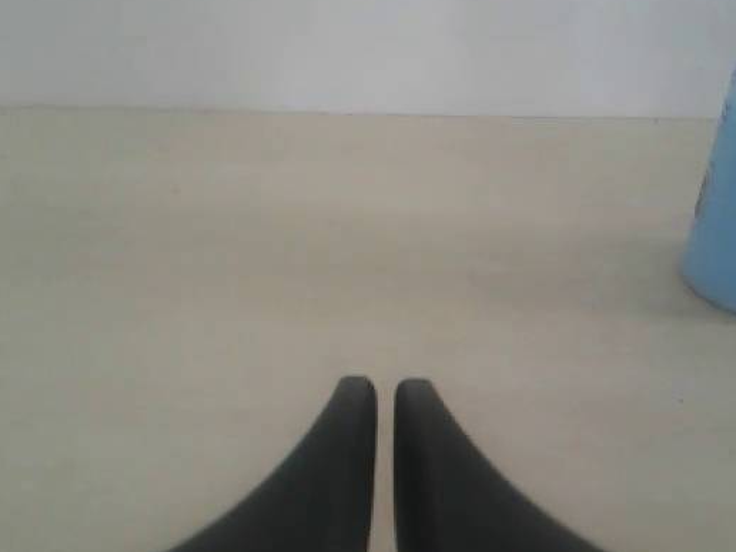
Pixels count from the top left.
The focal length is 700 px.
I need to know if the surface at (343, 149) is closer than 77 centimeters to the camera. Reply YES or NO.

YES

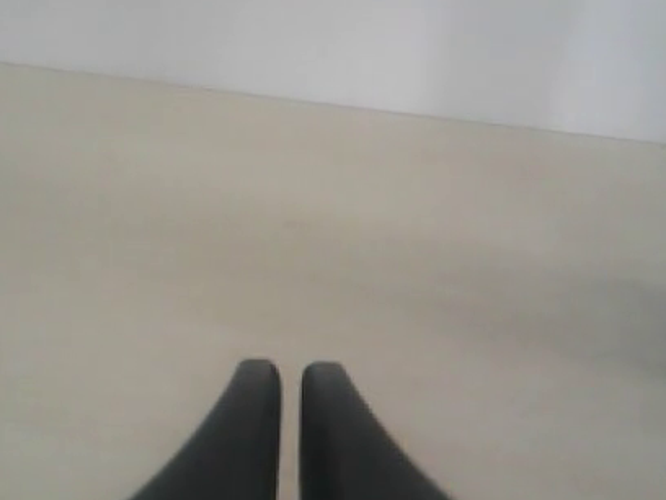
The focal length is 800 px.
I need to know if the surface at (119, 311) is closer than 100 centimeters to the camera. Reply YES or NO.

YES

